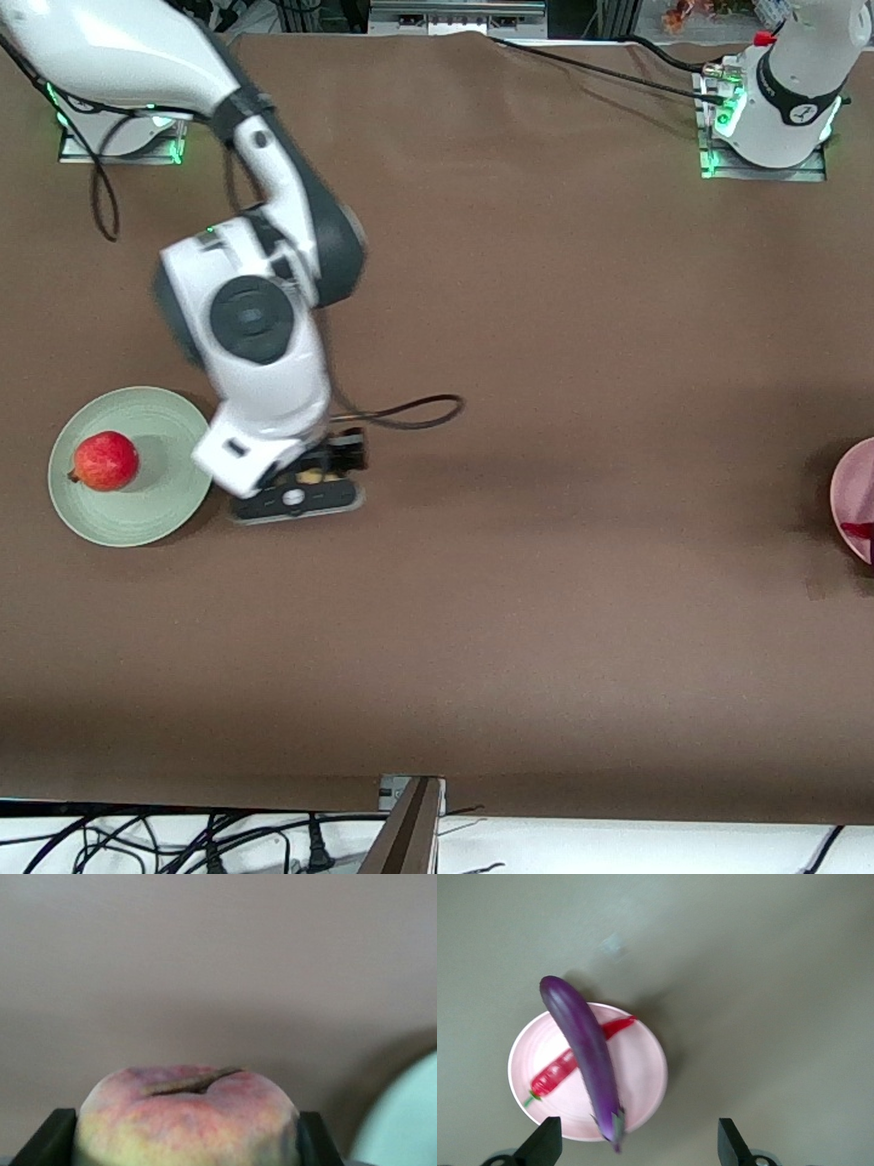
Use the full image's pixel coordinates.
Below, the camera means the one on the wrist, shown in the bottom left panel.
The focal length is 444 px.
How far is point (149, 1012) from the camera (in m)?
0.315
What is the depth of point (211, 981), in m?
0.317
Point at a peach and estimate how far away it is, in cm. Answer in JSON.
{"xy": [187, 1148], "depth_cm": 12.6}
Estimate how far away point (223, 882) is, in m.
0.313
